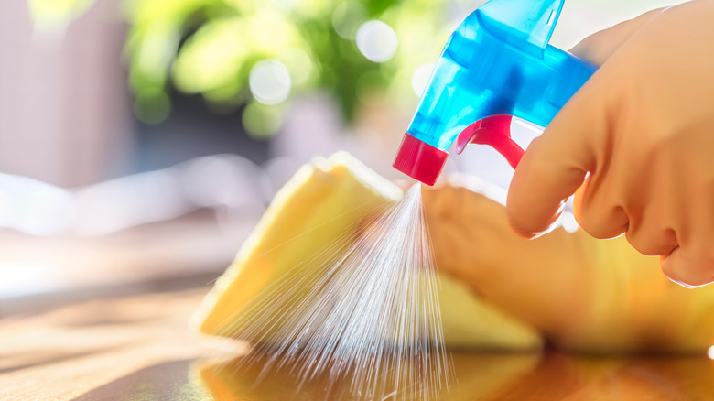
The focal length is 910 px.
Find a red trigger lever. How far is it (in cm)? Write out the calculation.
Pixel: (492, 137)
Endpoints: (461, 131), (524, 151)
Span in pixels = √((524 - 461)² + (151 - 131)²) = 66 px
Physical span ≈ 2.8 cm
Depth = focal length × physical span / span in pixels = 910 × 2.8 / 66 = 38.6 cm
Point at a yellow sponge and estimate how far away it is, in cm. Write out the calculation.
Pixel: (319, 226)
Endpoints: (253, 234), (538, 336)
Span in pixels = √((538 - 253)² + (336 - 234)²) = 303 px
Physical span ≈ 14.4 cm
Depth = focal length × physical span / span in pixels = 910 × 14.4 / 303 = 43.2 cm
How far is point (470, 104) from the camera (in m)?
0.373
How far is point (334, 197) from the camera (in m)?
0.431
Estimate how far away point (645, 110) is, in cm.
33.9
